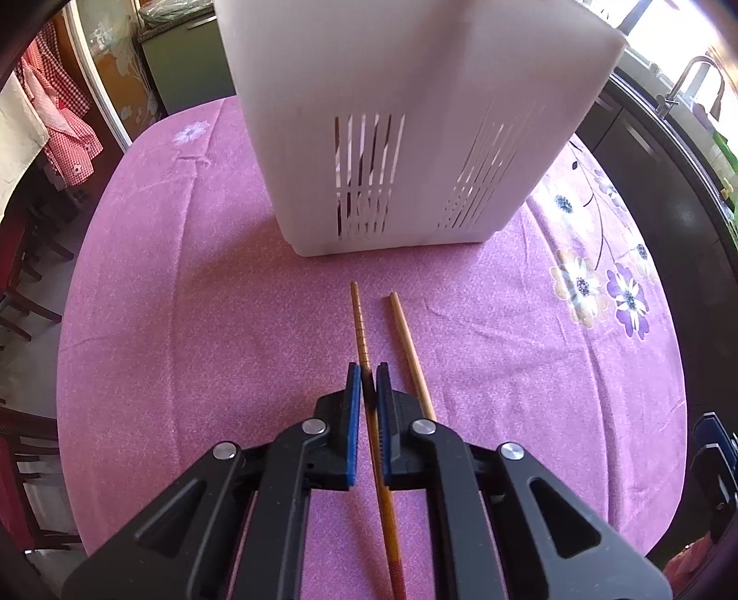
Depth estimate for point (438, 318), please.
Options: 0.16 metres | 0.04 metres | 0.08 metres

0.16 metres

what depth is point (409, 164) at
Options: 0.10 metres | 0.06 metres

0.10 metres

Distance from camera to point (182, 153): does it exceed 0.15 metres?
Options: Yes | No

Yes

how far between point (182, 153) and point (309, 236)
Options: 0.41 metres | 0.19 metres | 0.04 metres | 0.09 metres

0.19 metres

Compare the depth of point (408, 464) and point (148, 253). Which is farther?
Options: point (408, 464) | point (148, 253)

point (148, 253)

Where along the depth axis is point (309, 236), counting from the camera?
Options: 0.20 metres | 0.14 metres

0.14 metres

